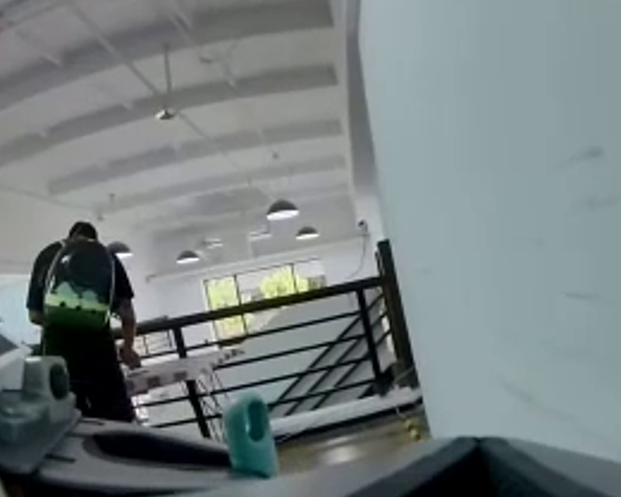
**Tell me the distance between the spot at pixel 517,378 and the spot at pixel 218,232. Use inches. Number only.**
281.9

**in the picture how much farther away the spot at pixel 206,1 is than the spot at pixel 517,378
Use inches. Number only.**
110.7

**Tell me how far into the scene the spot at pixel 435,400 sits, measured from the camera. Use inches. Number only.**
40.3

